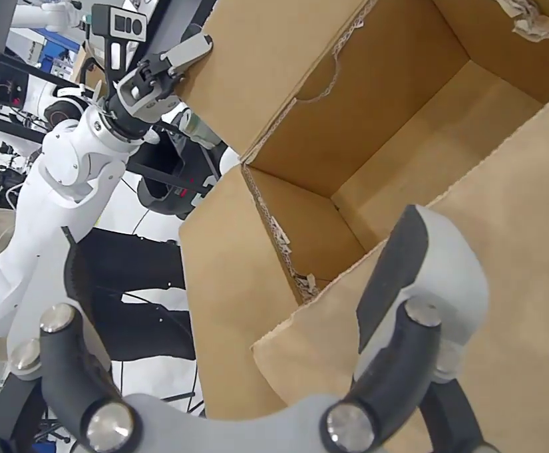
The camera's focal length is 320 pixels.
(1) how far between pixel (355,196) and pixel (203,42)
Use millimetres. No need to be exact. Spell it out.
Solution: two hundred fifty-seven millimetres
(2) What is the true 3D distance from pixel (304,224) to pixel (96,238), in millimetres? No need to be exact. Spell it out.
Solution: six hundred ten millimetres
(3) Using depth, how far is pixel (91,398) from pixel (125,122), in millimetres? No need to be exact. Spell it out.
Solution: three hundred seventy-eight millimetres
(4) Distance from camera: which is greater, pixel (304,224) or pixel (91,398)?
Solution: pixel (304,224)
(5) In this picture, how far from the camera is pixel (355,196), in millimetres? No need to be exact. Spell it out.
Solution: four hundred nineteen millimetres
